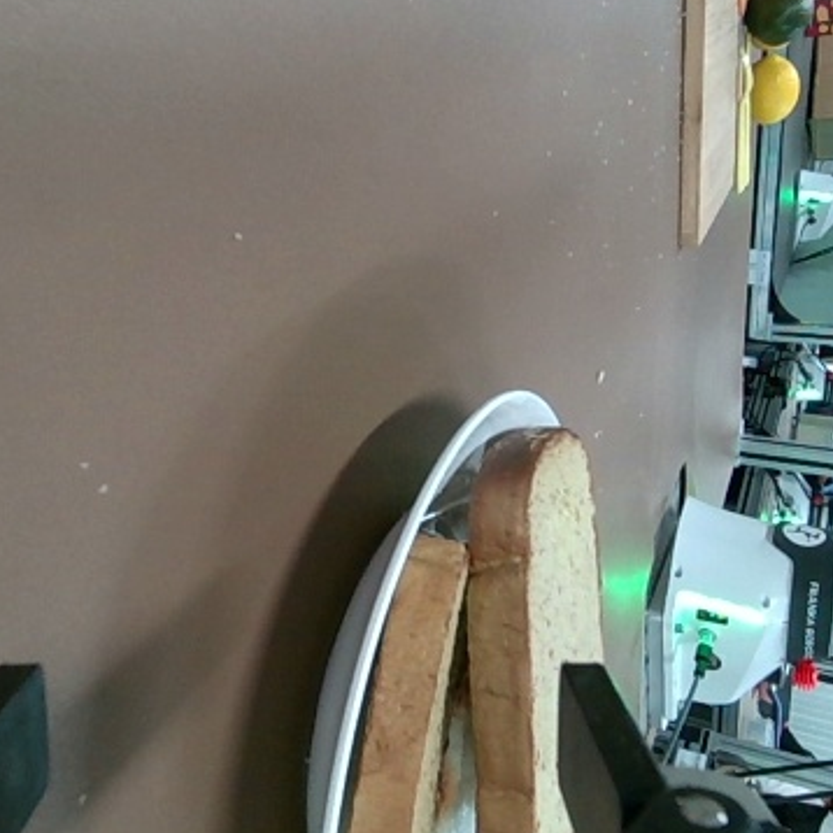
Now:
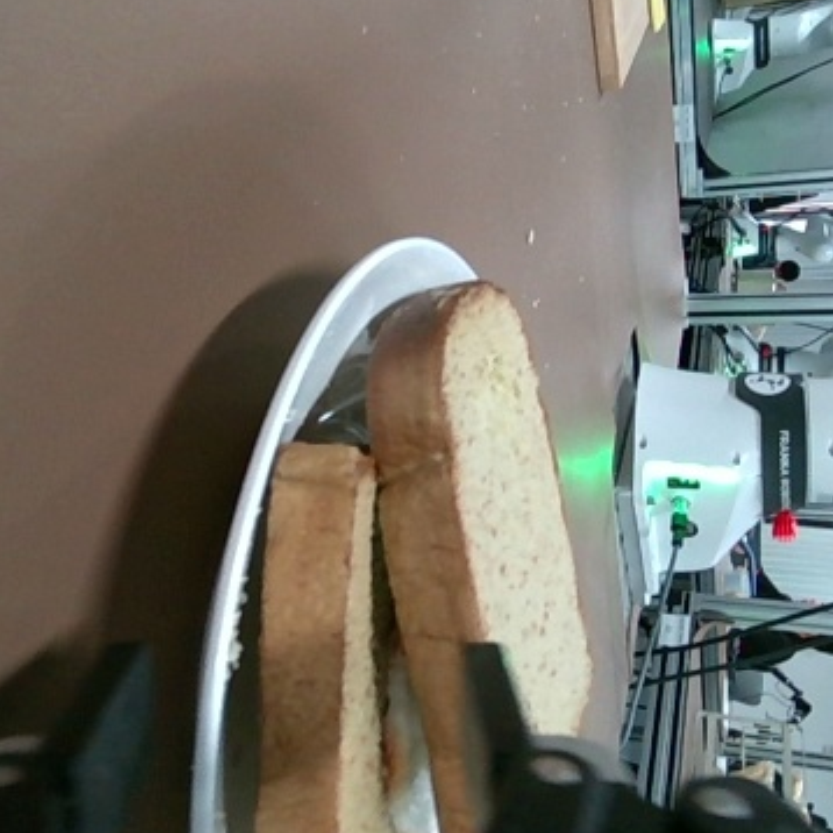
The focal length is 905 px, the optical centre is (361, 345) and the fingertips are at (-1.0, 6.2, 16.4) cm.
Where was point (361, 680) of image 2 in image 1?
[438, 716]
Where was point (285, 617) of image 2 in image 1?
[397, 657]
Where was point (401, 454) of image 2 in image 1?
[490, 553]
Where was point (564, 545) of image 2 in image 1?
[598, 647]
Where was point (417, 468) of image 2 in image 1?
[501, 566]
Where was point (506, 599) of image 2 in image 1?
[550, 676]
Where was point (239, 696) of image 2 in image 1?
[364, 707]
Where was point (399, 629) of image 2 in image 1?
[468, 684]
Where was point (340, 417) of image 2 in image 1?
[446, 515]
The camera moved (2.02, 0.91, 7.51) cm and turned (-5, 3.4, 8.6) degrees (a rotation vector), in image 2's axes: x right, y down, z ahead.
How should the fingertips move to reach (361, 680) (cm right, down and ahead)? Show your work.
In image 1: (438, 716)
Lens distortion: small
Corrected for the turn = (438, 716) rotated by (5, -3.4, -8.6) degrees = (430, 614)
Shift in x = 430 - 361 = 69 px
Pixels from centre = 430 - 361 = 69 px
Depth = (focal length × move right - pixels from centre × move ahead) / shift = (905 × 2.02 - 69 × 7.51) / 69 = (1828.1 - 518.19) / 69 = 1309.91 / 69 = 19.0 cm
Right of the camera = (x - centre x) × depth / focal length = (361 - 361) × 19.0 / 905 = 0.0 cm
Down from the camera = (y - centre y) × depth / focal length = (680 - 345) × 19.0 / 905 = 7.0 cm
Offset = (right, down, depth) - fingertips = (0.0, 7.0, 19.0) - (-1.0, 6.2, 16.4) = (1.0, 0.8, 2.6) cm
If I closed now, would that point be between the fingertips? no
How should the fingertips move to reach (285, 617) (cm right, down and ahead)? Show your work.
In image 1: (397, 657)
Lens distortion: small
Corrected for the turn = (397, 657) rotated by (5, -3.4, -8.6) degrees = (382, 566)
Shift in x = 382 - 285 = 97 px
Pixels from centre = 382 - 361 = 21 px
Depth = (focal length × move right - pixels from centre × move ahead) / shift = (905 × 2.02 - 21 × 7.51) / 97 = (1828.1 - 157.71) / 97 = 1670.39 / 97 = 17.2 cm
Right of the camera = (x - centre x) × depth / focal length = (285 - 361) × 17.2 / 905 = -1.4 cm
Down from the camera = (y - centre y) × depth / focal length = (617 - 345) × 17.2 / 905 = 5.2 cm
Offset = (right, down, depth) - fingertips = (-1.4, 5.2, 17.2) - (-1.0, 6.2, 16.4) = (-0.4, -1.0, 0.8) cm
If I closed now, would that point be between the fingertips? maybe
